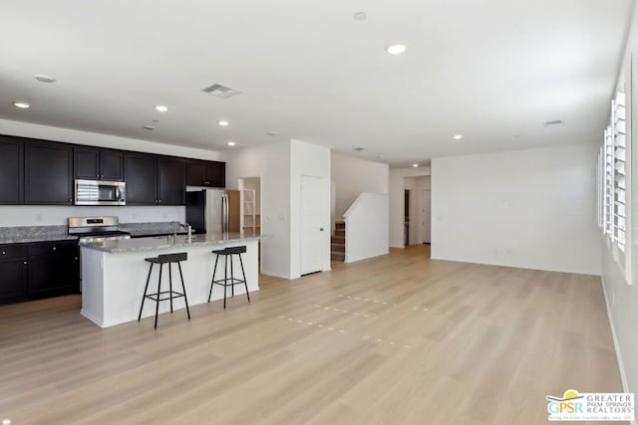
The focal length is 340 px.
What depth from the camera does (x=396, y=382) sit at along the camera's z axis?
2.71 m

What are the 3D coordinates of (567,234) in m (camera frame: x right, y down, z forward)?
(5.34, 0.47, 7.21)

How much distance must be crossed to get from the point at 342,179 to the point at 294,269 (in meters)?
5.67

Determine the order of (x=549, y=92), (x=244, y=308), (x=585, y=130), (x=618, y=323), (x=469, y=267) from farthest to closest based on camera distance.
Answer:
(x=469, y=267)
(x=585, y=130)
(x=244, y=308)
(x=549, y=92)
(x=618, y=323)

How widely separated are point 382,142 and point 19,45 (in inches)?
218

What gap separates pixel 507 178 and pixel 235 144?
627cm

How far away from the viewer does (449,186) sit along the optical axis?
28.8ft

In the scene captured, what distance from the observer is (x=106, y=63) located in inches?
122

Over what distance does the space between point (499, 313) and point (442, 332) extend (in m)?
1.24

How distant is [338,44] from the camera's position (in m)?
2.73

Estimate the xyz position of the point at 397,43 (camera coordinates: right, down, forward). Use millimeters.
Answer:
(631, -1367, 2711)

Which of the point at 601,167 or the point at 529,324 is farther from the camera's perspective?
the point at 601,167

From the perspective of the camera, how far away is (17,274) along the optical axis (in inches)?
190

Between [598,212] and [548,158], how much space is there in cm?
196

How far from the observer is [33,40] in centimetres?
269

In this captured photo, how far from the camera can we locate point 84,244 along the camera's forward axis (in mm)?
4270

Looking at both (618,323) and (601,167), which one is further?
(601,167)

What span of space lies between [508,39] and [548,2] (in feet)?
1.59

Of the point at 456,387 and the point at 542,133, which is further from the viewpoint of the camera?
the point at 542,133

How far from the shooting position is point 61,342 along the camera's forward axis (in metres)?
3.50

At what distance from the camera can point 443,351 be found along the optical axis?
10.8 ft

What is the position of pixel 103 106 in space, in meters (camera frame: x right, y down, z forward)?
(-2.82, -1.39, 4.39)

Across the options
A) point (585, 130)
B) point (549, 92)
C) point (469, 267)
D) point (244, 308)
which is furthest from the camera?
point (469, 267)
